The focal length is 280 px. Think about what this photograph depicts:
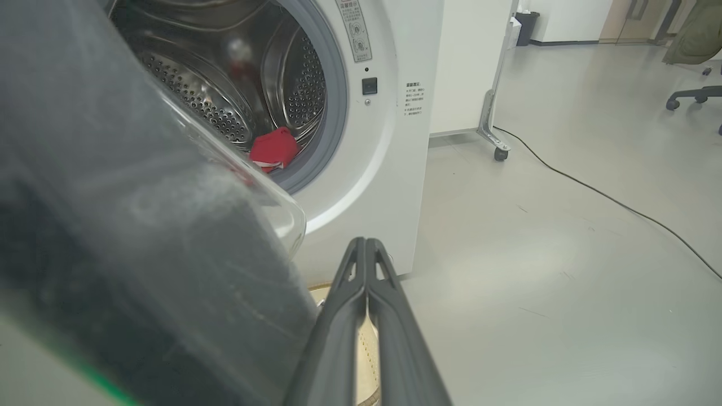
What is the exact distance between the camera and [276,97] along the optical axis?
2.047 ft

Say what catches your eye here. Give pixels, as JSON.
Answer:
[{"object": "office chair", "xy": [694, 92]}]

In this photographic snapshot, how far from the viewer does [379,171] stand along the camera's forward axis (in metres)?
0.434

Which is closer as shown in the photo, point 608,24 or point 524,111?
point 524,111

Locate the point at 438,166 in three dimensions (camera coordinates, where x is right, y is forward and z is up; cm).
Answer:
(29.0, 104.7, 18.8)

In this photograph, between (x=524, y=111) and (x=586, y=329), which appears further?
(x=524, y=111)

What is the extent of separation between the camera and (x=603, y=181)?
0.936m

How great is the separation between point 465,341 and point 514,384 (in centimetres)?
10.5

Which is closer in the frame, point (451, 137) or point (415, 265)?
point (415, 265)

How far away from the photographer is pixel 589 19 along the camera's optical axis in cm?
230.3

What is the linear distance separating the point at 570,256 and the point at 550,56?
2431 mm

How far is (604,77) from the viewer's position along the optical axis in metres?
1.870

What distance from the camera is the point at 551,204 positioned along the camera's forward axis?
85.9cm

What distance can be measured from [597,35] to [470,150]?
2.586 meters

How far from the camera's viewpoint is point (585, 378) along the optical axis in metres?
0.482

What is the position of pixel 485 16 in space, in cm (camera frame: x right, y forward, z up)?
(39.3, 85.3, 63.4)

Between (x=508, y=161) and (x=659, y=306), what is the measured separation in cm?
63.8

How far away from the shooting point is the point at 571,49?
2.528 metres
